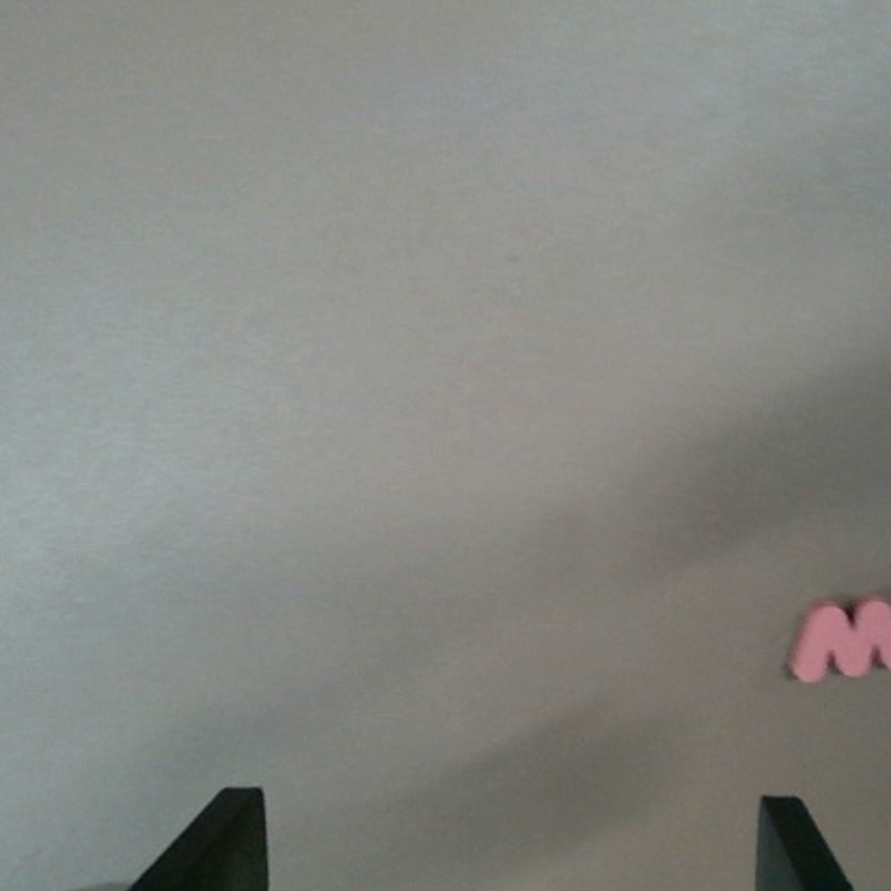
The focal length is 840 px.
The gripper should point straight at the red letter. How far must it move in each in-plane direction? right: 0.091m, then up: 0.018m
Please estimate how far the red letter lies ahead of the gripper tips along its pointing axis. approximately 0.092m
